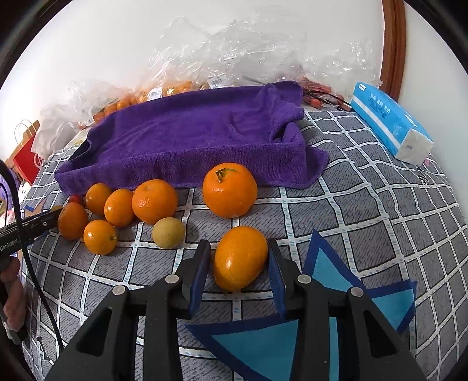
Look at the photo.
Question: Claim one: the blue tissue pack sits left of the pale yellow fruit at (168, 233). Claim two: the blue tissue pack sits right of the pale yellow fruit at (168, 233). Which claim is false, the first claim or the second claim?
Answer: The first claim

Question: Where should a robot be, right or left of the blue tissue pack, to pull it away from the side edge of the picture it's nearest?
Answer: Left

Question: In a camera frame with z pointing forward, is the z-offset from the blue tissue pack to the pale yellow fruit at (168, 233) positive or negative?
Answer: Negative

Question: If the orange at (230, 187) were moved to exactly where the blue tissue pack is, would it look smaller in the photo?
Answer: Yes

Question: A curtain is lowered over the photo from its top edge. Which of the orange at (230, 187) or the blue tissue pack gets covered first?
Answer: The blue tissue pack

